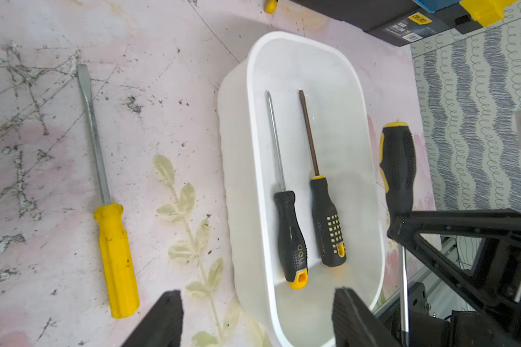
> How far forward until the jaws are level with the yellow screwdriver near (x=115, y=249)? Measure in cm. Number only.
7.3
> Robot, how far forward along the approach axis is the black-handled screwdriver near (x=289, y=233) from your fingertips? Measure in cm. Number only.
14.8
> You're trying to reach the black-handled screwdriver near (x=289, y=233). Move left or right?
right
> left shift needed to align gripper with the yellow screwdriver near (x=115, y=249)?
yep
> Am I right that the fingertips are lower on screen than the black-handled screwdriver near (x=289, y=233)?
yep
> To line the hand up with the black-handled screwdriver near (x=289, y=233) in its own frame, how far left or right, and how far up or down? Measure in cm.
3.1 right, 10.7 down
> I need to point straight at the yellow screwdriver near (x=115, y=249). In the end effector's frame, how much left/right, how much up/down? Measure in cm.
9.3 left, 5.0 down
